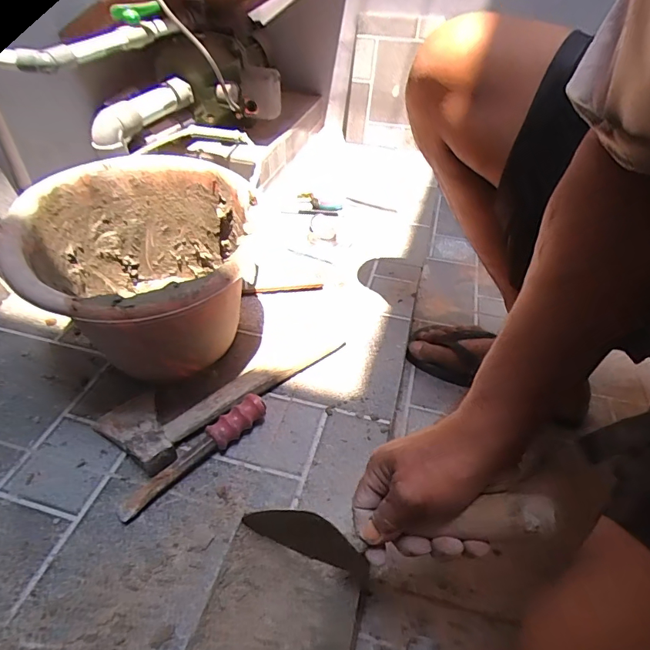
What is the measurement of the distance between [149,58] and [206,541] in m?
0.848

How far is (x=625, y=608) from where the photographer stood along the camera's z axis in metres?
0.249

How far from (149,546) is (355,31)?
1.289 m

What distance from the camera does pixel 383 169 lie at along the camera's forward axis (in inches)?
49.64

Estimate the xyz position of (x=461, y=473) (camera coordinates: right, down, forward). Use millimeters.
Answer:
(99, 107, 316)

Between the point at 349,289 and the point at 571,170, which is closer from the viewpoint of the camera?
the point at 571,170

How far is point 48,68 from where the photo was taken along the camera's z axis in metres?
0.638

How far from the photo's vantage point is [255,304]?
2.283ft

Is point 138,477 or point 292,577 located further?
point 138,477

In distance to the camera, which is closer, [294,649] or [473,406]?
[473,406]

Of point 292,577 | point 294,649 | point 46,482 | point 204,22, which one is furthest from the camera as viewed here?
point 204,22

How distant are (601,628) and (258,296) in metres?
0.570

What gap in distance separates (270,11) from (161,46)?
530 mm

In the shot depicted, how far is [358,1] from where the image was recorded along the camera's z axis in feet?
3.789

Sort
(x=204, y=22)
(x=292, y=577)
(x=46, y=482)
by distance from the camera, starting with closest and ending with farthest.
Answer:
(x=292, y=577) < (x=46, y=482) < (x=204, y=22)

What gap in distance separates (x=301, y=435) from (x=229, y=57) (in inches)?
32.49

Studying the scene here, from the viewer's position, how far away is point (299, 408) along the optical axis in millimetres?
549

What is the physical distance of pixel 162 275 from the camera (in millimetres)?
678

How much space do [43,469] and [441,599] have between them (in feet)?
1.501

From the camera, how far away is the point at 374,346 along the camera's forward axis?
635 mm

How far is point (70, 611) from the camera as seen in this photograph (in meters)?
0.384

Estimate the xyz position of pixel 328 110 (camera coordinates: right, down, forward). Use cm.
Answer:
(1.0, -61.9, 126.5)

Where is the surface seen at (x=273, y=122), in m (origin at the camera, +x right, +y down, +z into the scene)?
(-0.122, -0.482, 1.046)
